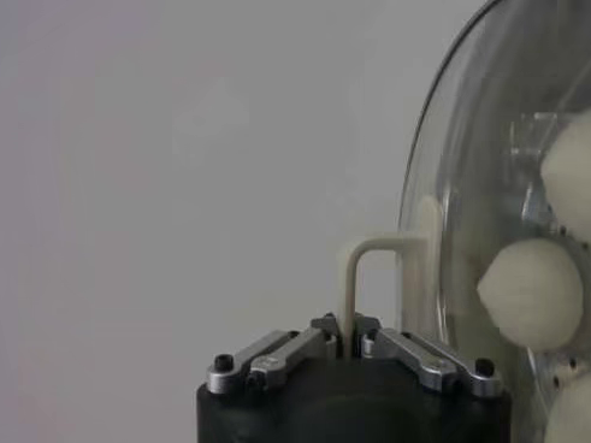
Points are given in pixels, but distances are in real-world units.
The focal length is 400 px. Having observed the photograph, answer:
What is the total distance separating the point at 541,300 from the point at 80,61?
0.565 meters

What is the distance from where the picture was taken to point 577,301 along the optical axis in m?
0.237

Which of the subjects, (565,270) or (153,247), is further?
(153,247)

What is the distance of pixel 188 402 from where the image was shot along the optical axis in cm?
50.4

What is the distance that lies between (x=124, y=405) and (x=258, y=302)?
21.2 cm

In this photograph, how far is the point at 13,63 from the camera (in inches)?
20.40

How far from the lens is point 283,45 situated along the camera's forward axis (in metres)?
0.507

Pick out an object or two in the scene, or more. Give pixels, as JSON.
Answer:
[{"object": "clear glass cover", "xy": [471, 181]}]

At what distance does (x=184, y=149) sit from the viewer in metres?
0.517

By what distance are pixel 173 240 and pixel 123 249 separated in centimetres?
6.5

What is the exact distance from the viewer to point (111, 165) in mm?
521

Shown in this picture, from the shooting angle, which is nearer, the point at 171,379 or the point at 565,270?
the point at 565,270

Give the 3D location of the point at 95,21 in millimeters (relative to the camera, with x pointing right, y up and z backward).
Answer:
(-248, 249, -516)

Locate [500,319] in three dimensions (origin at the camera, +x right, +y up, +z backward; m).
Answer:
(0.145, -0.069, -0.268)

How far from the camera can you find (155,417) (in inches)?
19.95

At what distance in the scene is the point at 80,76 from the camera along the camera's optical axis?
51.8 cm

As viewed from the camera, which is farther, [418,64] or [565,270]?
[418,64]

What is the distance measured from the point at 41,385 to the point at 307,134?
1.517 feet
